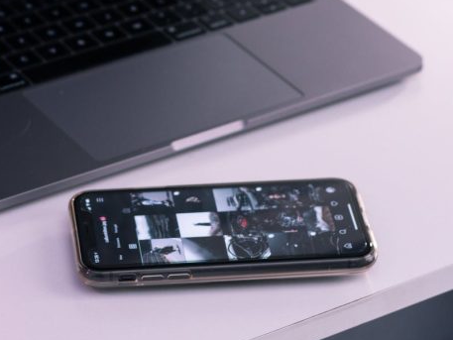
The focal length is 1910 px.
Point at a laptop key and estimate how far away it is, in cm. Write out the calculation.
Location: (96, 56)
Endpoints: (27, 77), (166, 37)
Apparent size = √((166 - 27)² + (77 - 37)²) = 145 px
Real size ≈ 8.5 cm
Depth = focal length · real size / apparent size = 1910 · 8.5 / 145 = 112.0 cm
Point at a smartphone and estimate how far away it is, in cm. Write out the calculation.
Location: (219, 234)
Endpoints: (75, 238), (370, 229)
Apparent size = √((370 - 75)² + (238 - 229)²) = 295 px
Real size ≈ 15.1 cm
Depth = focal length · real size / apparent size = 1910 · 15.1 / 295 = 97.8 cm
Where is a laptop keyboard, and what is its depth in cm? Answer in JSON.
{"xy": [64, 24], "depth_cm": 114.8}
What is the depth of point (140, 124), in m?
1.061
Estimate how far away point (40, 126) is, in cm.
105.9
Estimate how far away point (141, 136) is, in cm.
105.2
